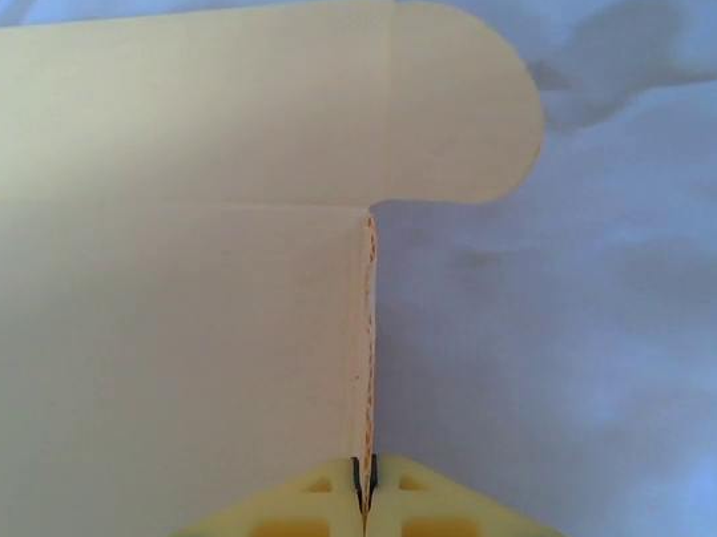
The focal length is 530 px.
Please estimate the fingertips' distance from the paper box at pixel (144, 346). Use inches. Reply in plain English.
From the end effector fingertips to the paper box at pixel (144, 346) it is 2.9 inches.

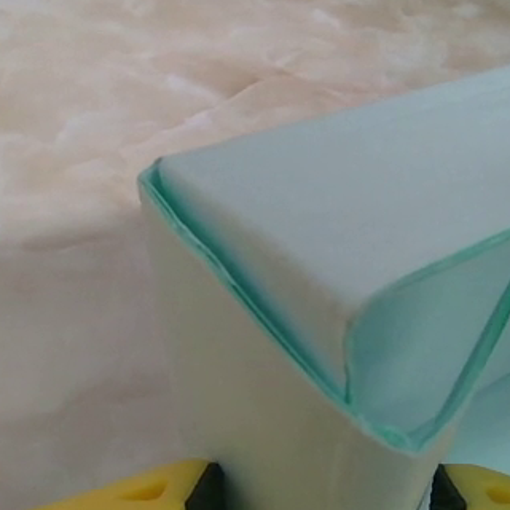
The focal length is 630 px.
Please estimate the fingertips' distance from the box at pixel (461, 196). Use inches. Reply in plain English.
From the end effector fingertips to the box at pixel (461, 196) it is 2.1 inches.

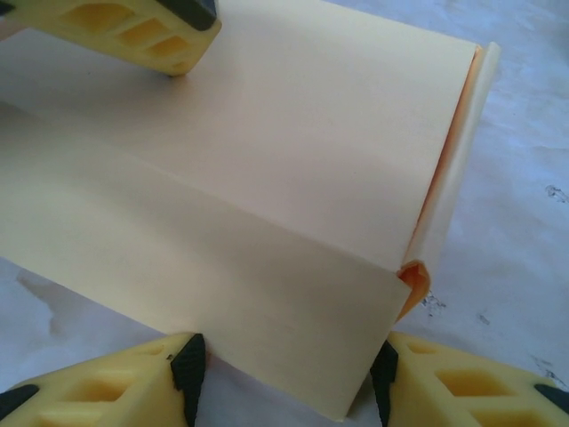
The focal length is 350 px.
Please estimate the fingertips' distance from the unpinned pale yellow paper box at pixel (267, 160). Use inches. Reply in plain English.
From the end effector fingertips to the unpinned pale yellow paper box at pixel (267, 160) it is 2.0 inches.

